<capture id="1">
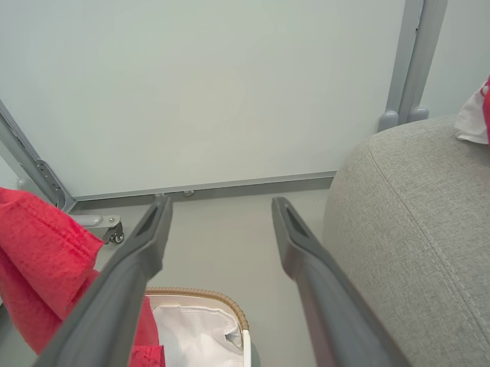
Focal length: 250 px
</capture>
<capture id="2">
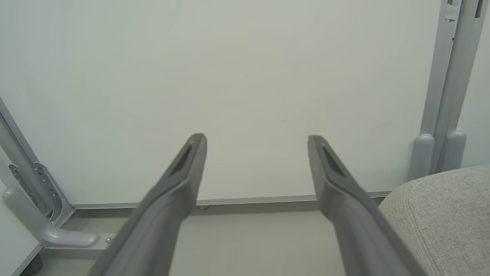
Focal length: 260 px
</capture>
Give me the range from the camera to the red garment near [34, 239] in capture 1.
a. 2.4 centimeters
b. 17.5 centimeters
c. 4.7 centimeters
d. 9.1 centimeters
b
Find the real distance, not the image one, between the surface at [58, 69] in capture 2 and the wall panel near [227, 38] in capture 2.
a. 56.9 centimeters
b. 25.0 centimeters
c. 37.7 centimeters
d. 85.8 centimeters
c
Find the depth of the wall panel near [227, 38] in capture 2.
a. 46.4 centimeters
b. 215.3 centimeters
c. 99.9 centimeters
a
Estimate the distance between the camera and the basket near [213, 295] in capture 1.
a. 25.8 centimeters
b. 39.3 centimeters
b
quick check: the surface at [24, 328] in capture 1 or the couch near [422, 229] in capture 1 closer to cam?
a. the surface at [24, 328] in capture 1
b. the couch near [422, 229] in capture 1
a
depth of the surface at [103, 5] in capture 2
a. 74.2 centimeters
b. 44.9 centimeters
b
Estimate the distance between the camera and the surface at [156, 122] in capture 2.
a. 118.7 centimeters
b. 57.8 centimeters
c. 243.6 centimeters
b
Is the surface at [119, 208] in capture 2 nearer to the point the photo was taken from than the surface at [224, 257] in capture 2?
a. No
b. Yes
a
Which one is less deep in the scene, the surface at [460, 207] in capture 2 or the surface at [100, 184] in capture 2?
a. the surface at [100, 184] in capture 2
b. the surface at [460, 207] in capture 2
b
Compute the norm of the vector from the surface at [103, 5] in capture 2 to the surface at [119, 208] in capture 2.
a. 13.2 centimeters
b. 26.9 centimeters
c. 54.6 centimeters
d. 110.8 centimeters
c
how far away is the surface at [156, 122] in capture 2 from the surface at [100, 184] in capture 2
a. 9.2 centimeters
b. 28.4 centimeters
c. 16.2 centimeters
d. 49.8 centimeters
b
